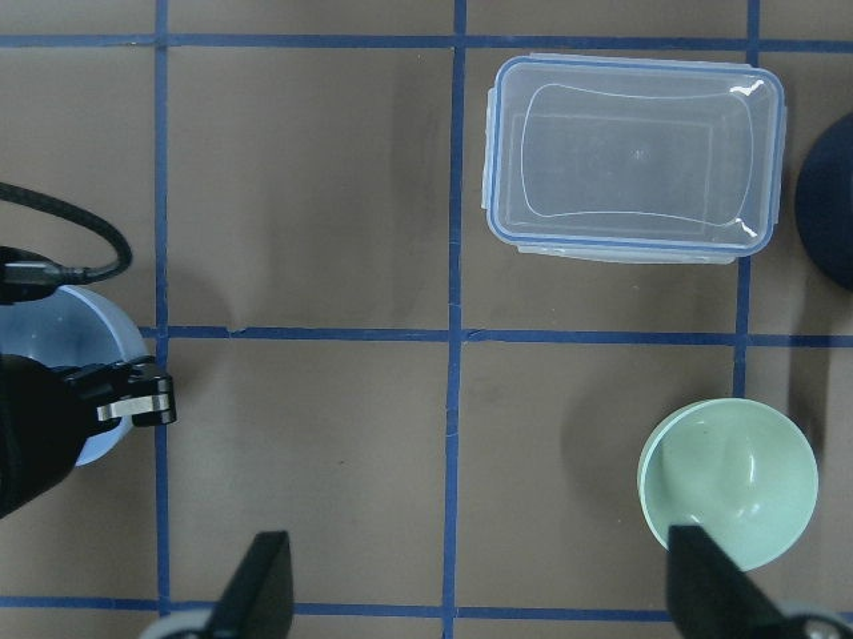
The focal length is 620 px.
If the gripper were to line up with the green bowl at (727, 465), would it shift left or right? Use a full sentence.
Compared with the jaws, the green bowl is off to the right.
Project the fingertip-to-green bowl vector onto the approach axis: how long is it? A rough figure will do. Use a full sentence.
Moving straight along its axis, the tool tip reaches the level of the green bowl after 0.35m.
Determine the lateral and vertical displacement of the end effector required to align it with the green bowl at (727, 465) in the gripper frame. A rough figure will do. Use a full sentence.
The sideways and vertical offset from the gripper's axis to the green bowl at (727, 465) is 0.24m to the right and 0.10m down.
